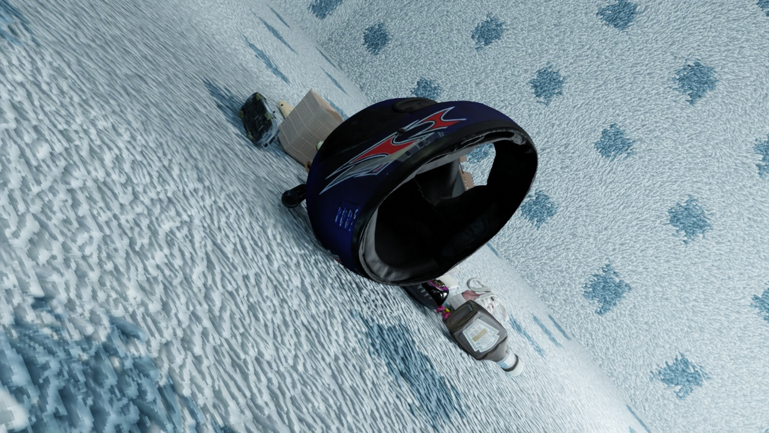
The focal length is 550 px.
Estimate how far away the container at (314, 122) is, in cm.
105.3
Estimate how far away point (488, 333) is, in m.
0.989
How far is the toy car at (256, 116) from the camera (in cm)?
93.6
